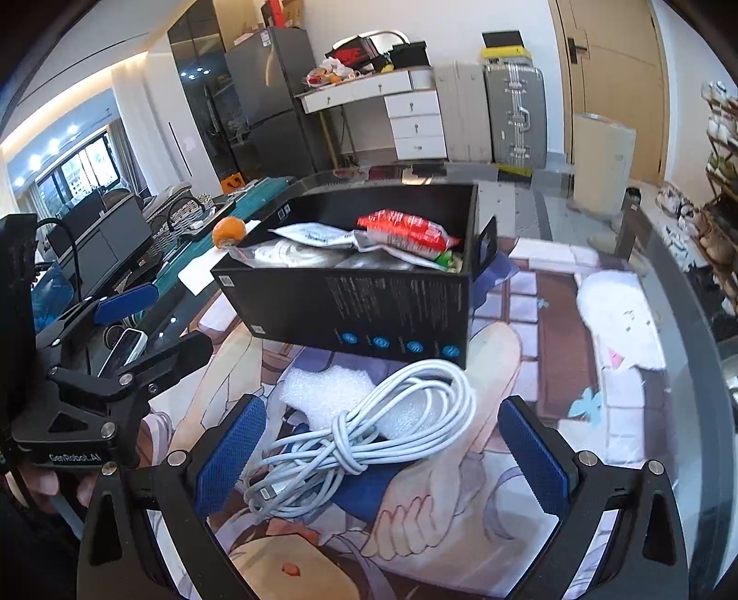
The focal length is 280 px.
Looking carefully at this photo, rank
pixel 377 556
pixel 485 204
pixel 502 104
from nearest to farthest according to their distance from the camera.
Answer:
pixel 377 556 → pixel 485 204 → pixel 502 104

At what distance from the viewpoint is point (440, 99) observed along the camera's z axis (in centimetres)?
130.5

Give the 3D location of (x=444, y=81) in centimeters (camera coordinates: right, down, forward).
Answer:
(36.5, -140.5, 119.8)

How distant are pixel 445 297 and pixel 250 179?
2.92m

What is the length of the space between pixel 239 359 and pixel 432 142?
1.84 m

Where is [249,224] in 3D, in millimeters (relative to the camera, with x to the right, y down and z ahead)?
(-239, -171, 446)

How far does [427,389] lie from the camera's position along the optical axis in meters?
0.13

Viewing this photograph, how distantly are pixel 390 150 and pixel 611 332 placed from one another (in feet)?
7.81

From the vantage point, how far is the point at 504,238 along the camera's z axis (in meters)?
0.26

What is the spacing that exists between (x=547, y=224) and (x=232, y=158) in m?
2.96

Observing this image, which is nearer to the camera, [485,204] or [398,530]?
[398,530]

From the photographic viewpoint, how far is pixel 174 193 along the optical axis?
1.34 meters

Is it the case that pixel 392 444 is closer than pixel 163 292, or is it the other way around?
pixel 392 444

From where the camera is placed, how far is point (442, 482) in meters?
0.13

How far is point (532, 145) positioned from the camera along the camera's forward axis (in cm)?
127.4

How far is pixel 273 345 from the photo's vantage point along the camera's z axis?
8.58 inches

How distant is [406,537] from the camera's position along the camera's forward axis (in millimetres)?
108

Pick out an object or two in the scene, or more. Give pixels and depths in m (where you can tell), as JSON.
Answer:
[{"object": "black box", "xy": [360, 305], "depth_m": 0.153}, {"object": "red packet", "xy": [406, 231], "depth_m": 0.182}, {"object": "coiled white cable", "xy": [369, 425]}]
